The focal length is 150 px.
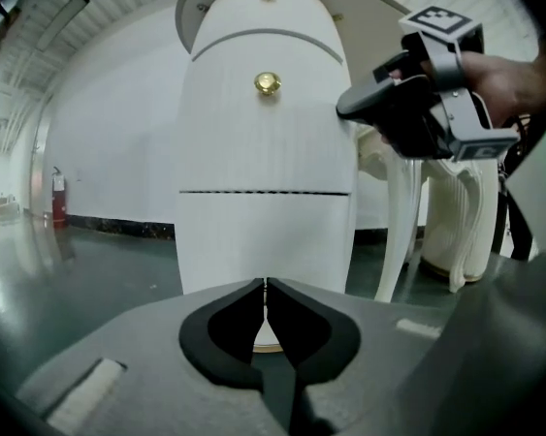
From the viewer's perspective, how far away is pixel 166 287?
345 millimetres

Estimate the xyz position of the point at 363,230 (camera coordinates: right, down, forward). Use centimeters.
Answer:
(46.2, 6.7, 68.7)

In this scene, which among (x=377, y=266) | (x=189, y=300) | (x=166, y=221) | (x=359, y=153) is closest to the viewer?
(x=189, y=300)

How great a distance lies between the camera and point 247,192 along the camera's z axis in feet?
0.50

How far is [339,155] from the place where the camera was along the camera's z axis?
0.540 feet

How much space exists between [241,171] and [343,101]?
0.491 ft

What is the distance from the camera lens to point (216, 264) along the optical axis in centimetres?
17.0

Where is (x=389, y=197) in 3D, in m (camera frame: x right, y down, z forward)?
(0.181, -0.030, 0.192)

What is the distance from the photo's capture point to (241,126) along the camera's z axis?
13.4 cm

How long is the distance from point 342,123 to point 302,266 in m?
0.19

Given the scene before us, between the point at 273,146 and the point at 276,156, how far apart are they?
0.01 meters

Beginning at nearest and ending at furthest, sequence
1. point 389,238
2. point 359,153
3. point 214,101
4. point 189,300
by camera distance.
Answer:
point 189,300
point 214,101
point 389,238
point 359,153

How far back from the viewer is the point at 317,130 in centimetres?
14.7

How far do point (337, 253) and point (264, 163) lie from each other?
14.9 cm

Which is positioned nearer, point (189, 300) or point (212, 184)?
point (189, 300)

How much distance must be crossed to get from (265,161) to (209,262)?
0.452ft

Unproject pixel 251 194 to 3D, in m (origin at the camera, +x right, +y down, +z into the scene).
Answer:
(-0.022, -0.025, 0.150)

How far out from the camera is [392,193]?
7.21 inches

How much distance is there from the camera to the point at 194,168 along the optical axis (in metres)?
0.15

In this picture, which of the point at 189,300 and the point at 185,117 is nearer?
the point at 189,300

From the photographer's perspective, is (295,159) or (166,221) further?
(166,221)

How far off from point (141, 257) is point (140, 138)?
0.64 m

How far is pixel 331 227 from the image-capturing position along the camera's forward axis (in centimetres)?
17.7
